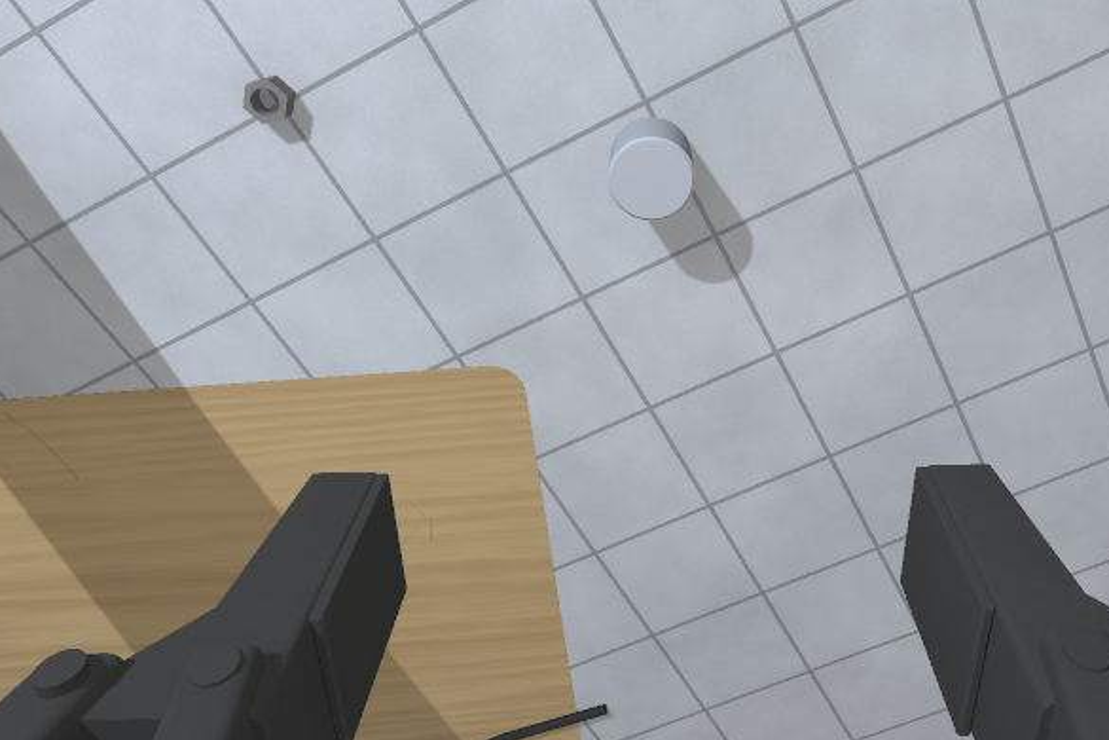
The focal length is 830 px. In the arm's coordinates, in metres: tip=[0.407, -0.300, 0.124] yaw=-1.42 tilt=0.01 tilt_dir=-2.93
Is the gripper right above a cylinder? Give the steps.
Cylinder: at (651, 169)
Where the gripper would land: (651, 193)
Offset right in the image: about 0.000 m
Offset up in the image: about 0.007 m
Image right, in the arm's axes = (cos(yaw), sin(yaw)) = (cos(-1.42), sin(-1.42)) = (0.150, -0.989)
Image up, in the arm's axes = (-sin(yaw), cos(yaw)) = (0.989, 0.150)
Move = offset right * image right + offset up * image up = 0.000 * (0.150, -0.989) + 0.007 * (0.989, 0.150) = (0.007, 0.001) m
New position = tip + move = (0.407, -0.300) + (0.007, 0.001) = (0.414, -0.299) m
Length of the move = sqrt(0.007^2 + 0.001^2) = 0.007 m
Lined up (within 0.02 m)? 0.007 < 0.02, so yes
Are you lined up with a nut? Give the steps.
Nut: at (258, 107)
Where the gripper would land: (651, 193)
Offset right in the image: about -0.124 m
Offset up in the image: about 0.021 m
Image right, in the arm's axes = (cos(yaw), sin(yaw)) = (cos(-1.42), sin(-1.42)) = (0.150, -0.989)
Image up, in the arm's axes = (-sin(yaw), cos(yaw)) = (0.989, 0.150)
Move = offset right * image right + offset up * image up = -0.124 * (0.150, -0.989) + 0.021 * (0.989, 0.150) = (0.002, 0.126) m
New position = tip + move = (0.407, -0.300) + (0.002, 0.126) = (0.409, -0.174) m
Length of the move = sqrt(0.002^2 + 0.126^2) = 0.126 m
Lined up (within 0.02 m)? 0.126 >= 0.02, so no
